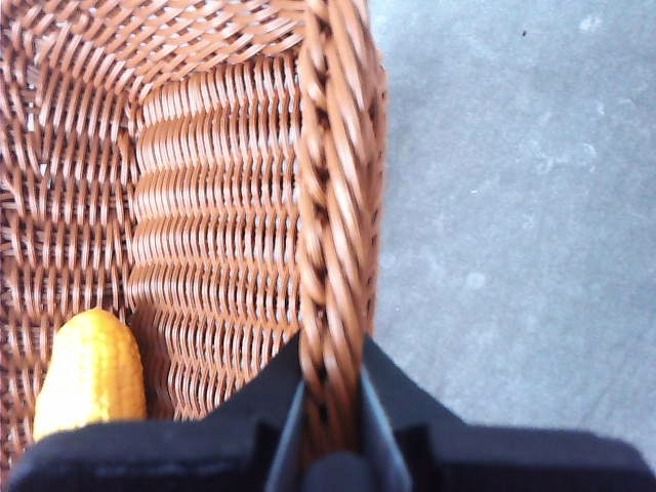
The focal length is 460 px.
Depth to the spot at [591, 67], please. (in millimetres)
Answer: 294 millimetres.
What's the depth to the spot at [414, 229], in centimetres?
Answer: 32.1 centimetres.
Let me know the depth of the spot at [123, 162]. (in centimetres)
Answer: 25.0 centimetres.
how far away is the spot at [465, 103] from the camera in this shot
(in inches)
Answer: 12.9 inches.
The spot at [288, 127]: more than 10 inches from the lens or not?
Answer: No.
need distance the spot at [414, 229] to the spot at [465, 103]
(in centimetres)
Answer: 9.7 centimetres.
